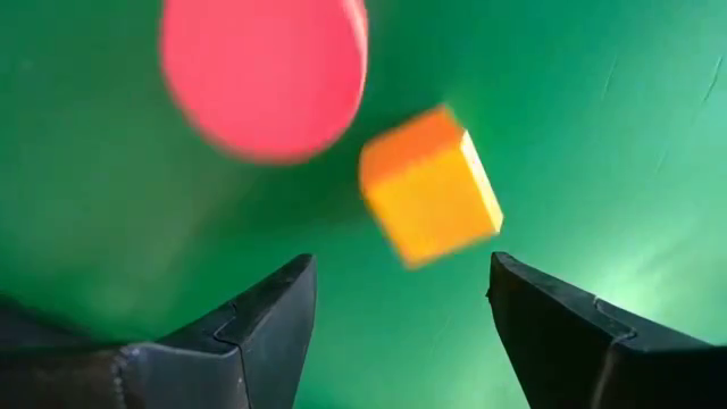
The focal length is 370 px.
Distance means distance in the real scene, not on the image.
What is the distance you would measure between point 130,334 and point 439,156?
166 millimetres

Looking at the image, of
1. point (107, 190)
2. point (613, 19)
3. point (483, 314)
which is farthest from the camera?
point (483, 314)

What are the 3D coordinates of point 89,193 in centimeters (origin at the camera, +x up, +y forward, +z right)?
(0.4, 13.2, -10.3)

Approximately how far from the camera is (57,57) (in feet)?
0.358

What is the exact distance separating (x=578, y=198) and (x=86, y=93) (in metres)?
0.169

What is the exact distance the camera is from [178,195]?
13.2cm

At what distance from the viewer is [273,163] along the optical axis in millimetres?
126

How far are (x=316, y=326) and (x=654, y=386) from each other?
0.449 ft

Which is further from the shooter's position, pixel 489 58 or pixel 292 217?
pixel 292 217

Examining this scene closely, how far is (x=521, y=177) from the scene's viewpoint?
13.1 centimetres

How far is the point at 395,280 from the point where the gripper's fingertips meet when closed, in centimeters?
4.6

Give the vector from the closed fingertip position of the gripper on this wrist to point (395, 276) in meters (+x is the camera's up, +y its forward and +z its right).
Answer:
(-0.011, 0.044, -0.002)

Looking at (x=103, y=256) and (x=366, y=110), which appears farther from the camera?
(x=103, y=256)

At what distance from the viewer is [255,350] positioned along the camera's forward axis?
0.064m

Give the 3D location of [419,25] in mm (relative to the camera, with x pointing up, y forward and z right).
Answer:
(52, 106, 13)

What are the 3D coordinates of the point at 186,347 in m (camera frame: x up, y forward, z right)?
(-0.022, 0.057, -0.029)

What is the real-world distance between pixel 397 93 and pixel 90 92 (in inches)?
3.77

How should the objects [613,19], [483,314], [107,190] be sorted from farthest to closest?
[483,314] → [107,190] → [613,19]

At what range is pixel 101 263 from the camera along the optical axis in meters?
0.148

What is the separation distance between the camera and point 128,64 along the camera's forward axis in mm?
110

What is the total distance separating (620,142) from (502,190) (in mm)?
41

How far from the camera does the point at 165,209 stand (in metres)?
0.135

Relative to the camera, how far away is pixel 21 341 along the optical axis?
0.152 meters

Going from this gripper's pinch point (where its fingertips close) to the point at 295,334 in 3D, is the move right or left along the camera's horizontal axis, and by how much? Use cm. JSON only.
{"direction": "left", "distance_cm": 2.9}

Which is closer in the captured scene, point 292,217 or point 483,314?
point 292,217

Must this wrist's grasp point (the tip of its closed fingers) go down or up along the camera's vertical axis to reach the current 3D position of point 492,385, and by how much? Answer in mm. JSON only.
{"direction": "down", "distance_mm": 75}

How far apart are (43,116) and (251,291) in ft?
0.330
